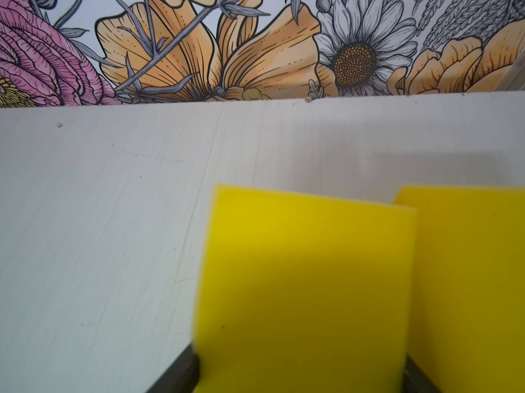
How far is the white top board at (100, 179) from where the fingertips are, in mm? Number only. 166
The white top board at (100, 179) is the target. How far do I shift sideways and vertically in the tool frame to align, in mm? left by 136, then up by 34
